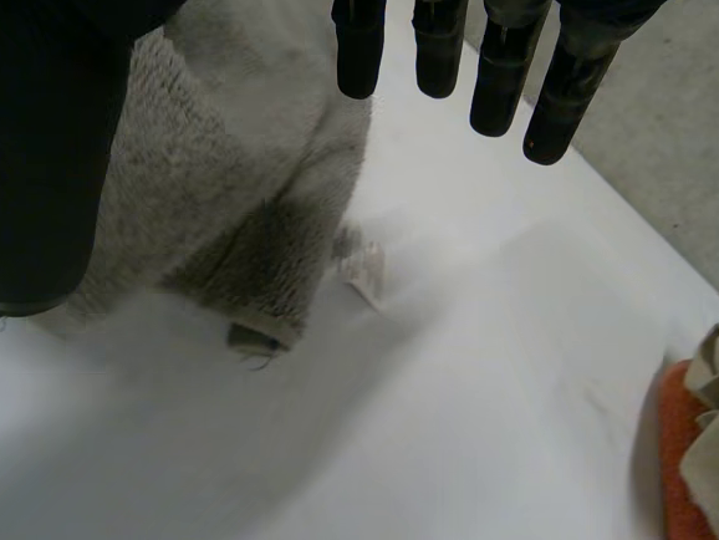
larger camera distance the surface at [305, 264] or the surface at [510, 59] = The surface at [305, 264]
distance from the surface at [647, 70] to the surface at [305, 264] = 52.2 centimetres
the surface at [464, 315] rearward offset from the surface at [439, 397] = 4.8 centimetres
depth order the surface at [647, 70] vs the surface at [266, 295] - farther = The surface at [647, 70]
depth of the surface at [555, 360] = 29.3 centimetres
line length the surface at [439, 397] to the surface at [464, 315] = 6.2 centimetres
